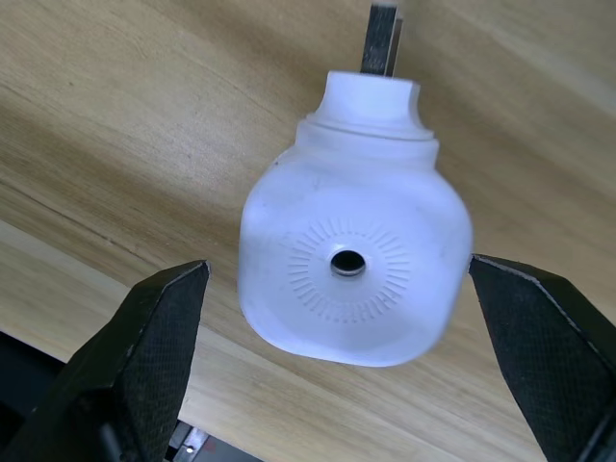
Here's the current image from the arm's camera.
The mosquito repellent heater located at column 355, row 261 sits 3.3 inches from the camera.
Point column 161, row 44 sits 4.1 inches from the camera.
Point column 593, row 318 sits 2.6 inches from the camera.
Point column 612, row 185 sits 4.3 inches from the camera.
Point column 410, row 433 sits 6.0 inches from the camera.
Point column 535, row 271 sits 3.1 inches from the camera.
